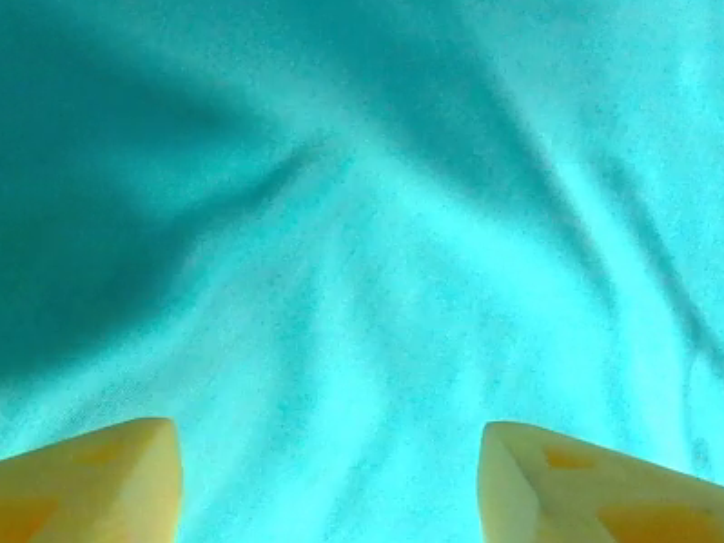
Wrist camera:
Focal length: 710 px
hand-cam up/down offset from the gripper axis to the teal cloth located at (325, 115) = Up 33mm
the teal cloth located at (325, 115) along-axis offset from the gripper tips = 39mm
the teal cloth located at (325, 115) lateral offset relative to the gripper = Left 1mm
